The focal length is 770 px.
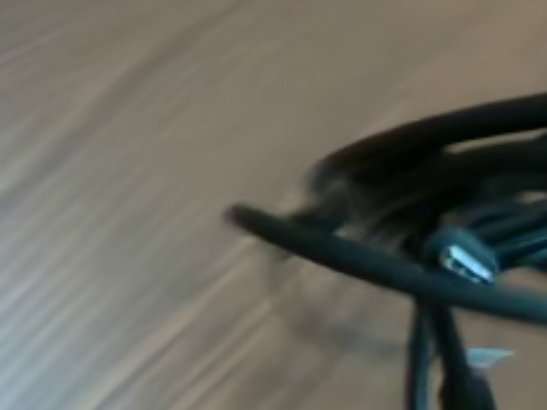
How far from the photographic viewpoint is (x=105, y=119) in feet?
1.455

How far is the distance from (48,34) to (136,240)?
0.127m

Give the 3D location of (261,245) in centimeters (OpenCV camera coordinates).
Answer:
(-0.5, 2.3, 45.2)

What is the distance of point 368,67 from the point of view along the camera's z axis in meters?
0.556

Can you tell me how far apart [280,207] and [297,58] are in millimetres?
117

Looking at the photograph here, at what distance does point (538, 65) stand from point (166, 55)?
350mm

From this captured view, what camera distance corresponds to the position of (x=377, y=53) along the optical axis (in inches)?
22.34

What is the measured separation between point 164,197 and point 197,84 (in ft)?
0.269

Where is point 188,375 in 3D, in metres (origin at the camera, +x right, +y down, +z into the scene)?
(-0.040, 0.085, 0.401)

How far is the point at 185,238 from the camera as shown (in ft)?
1.423

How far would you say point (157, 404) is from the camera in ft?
1.275

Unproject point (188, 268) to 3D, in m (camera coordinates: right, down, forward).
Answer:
(-0.043, 0.034, 0.427)

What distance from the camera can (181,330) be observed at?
0.410 meters

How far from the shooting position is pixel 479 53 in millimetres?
626

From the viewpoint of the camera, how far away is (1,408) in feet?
1.179

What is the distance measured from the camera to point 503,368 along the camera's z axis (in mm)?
494
